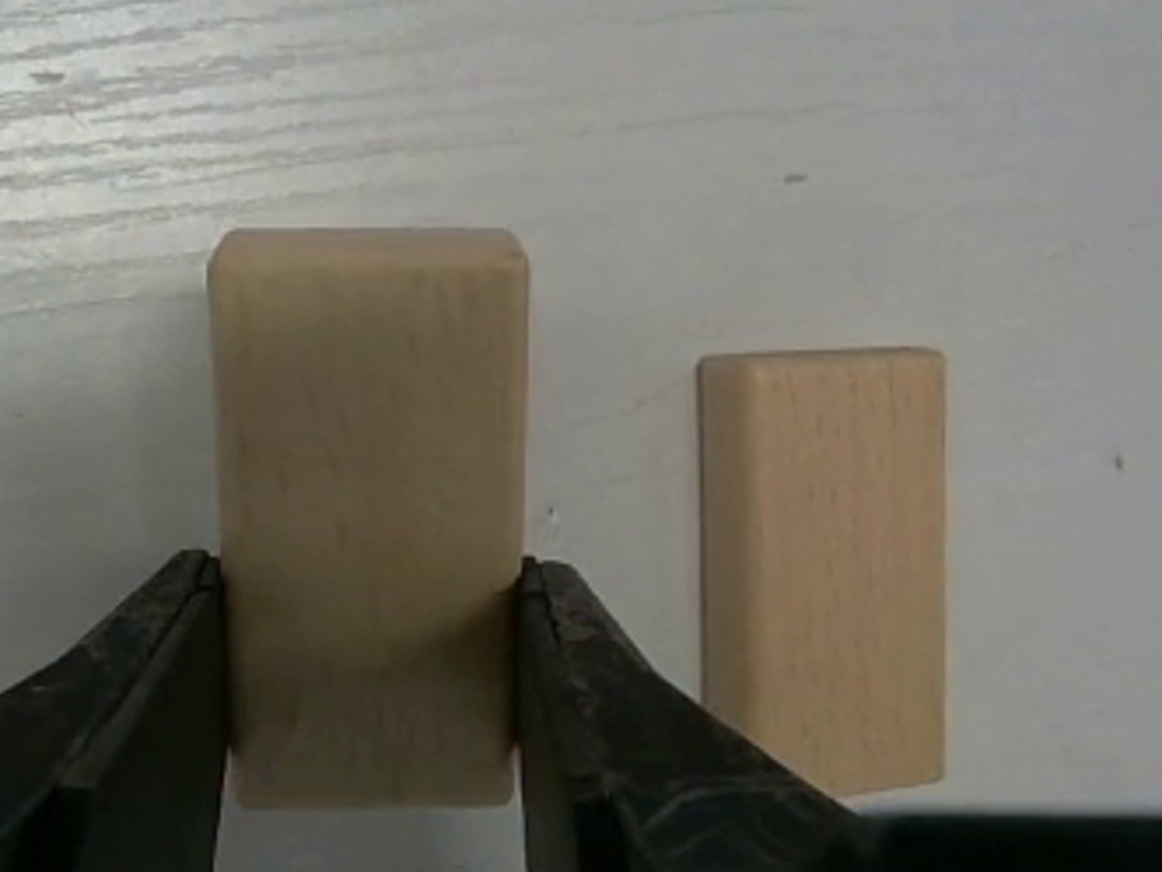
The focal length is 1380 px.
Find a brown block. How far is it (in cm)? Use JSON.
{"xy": [369, 351], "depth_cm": 12.9}
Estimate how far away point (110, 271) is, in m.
0.17
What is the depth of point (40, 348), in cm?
16.5
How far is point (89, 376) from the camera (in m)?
0.17
